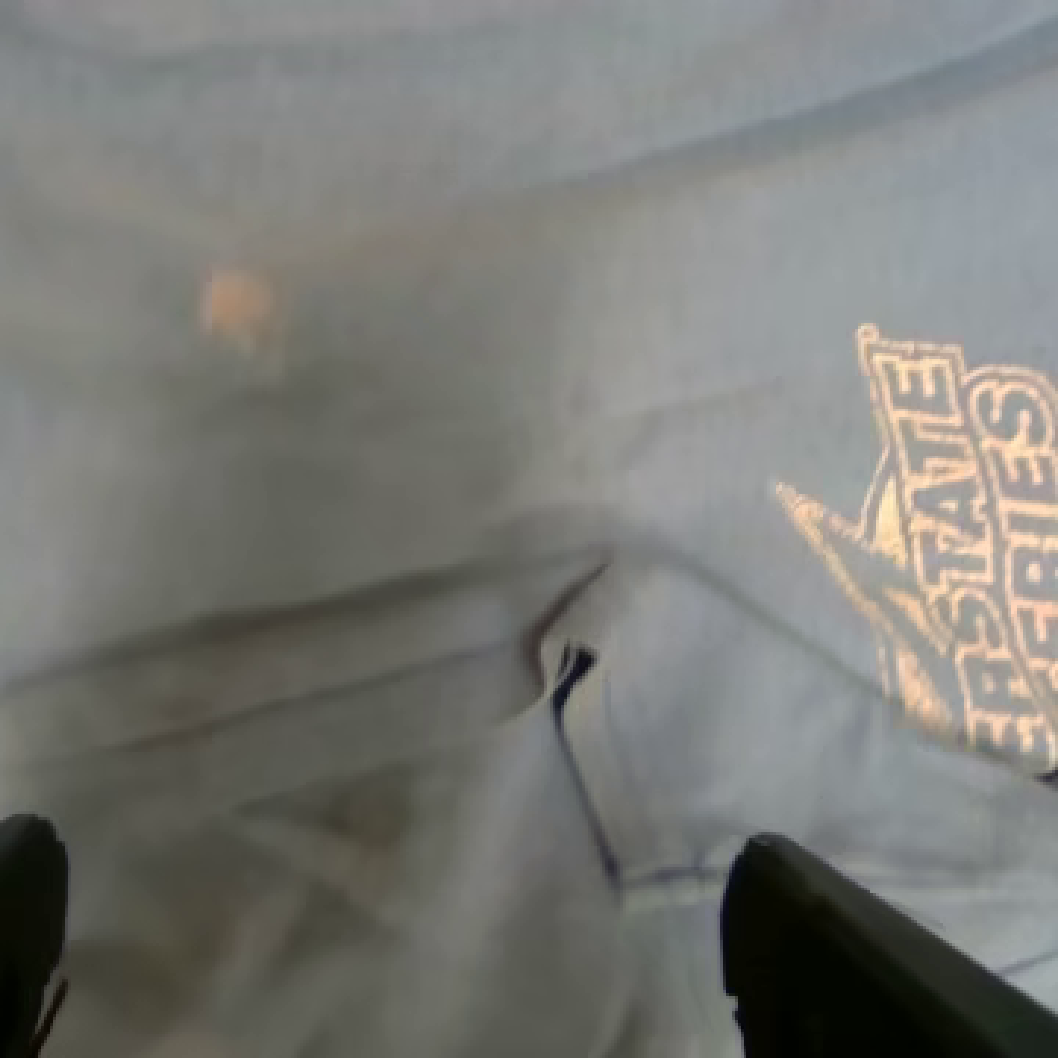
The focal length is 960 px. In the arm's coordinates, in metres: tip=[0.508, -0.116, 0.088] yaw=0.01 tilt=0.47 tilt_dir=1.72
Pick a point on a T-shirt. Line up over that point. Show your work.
T-shirt: pixel (389, 354)
Where the gripper would land: (430, 706)
Error right in the image ≈ -0.008 m
Error up in the image ≈ 0.069 m
Image right, in the arm's axes = (cos(yaw), sin(yaw)) = (cos(0.01), sin(0.01)) = (1.000, 0.010)
Image up, in the arm's axes = (-sin(yaw), cos(yaw)) = (-0.010, 1.000)
Move = error right × image right + error up × image up = -0.008 × (1.000, 0.010) + 0.069 × (-0.010, 1.000) = (-0.009, 0.069) m
Goal = tip + move = (0.508, -0.116) + (-0.009, 0.069) = (0.499, -0.047) m
Length of the move = √((-0.009)² + 0.069²) = 0.070 m
Lined up already (within 0.02 m)? 0.070 ≥ 0.02, so no
